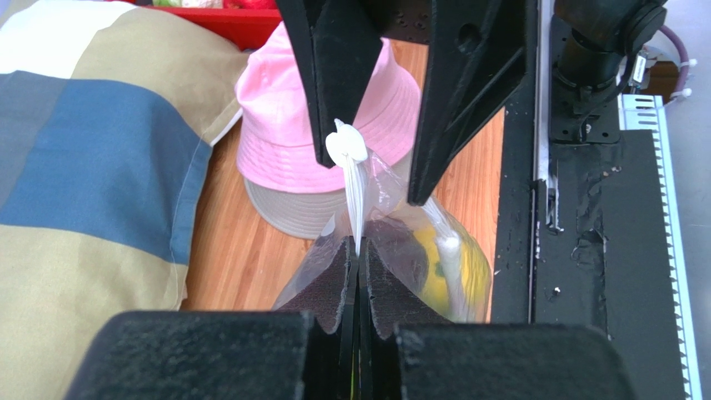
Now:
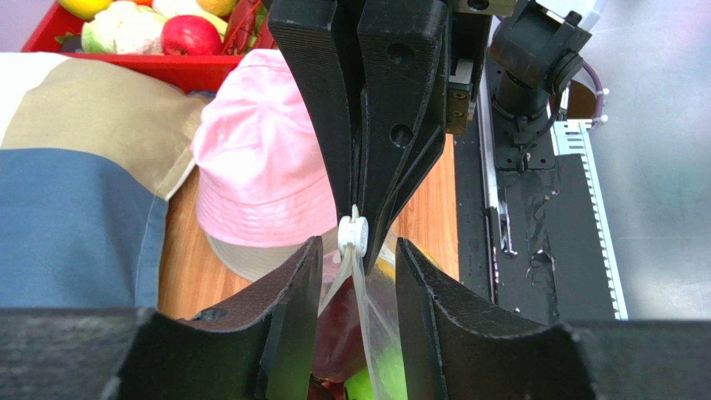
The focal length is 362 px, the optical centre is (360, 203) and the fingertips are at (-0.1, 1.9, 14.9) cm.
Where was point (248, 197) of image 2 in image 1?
[284, 138]
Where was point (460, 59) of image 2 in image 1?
out of view
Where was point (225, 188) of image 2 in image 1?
[262, 128]
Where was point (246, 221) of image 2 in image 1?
[280, 164]
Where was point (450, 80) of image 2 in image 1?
out of view
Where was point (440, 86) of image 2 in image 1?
out of view
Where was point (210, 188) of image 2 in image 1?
[250, 130]
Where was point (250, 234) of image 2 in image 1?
[283, 177]
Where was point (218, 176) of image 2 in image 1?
[257, 115]
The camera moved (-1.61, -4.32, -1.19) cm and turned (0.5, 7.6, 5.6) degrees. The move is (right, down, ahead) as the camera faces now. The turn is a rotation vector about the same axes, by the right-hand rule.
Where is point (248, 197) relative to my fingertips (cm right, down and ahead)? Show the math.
Same point in image 1: (284, 138)
Lens distortion: small
With the camera's turn undone = (284, 138) rotated by (-0.5, -7.6, -5.6) degrees = (226, 149)
Parallax in y = 149 - 197 = -48 px
Pixels from centre = 149 - 203 = -54 px
Depth = (focal length · move down - pixels from centre · move ahead) / parallax = (362 · (-4.32) - (-54) · (-1.19)) / (-48) = (-1563.84 - 64.26) / (-48) = -1628.1 / (-48) = 33.9 cm
Right of the camera = (x - centre x) · depth / focal length = (248 - 360) · 33.9 / 362 = -10.5 cm
Down from the camera = (y - centre y) · depth / focal length = (197 - 203) · 33.9 / 362 = -0.6 cm
From the fingertips = (right, down, depth) - fingertips = (-10.5, -0.6, 33.9) - (-0.1, 1.9, 14.9) = (-10.4, -2.5, 19.0) cm
Between the fingers? no
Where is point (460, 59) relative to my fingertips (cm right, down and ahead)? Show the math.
Same point in image 1: out of view, so can't triangulate
Estimated depth ≈ 14.2 cm
Right of the camera = (x - centre x) · depth / focal length = (460 - 360) · 14.2 / 362 = 3.9 cm
Down from the camera = (y - centre y) · depth / focal length = (59 - 203) · 14.2 / 362 = -5.6 cm
From the fingertips = (right, down, depth) - fingertips = (3.9, -5.6, 14.2) - (-0.1, 1.9, 14.9) = (4.0, -7.5, -0.7) cm
Between the fingers? no
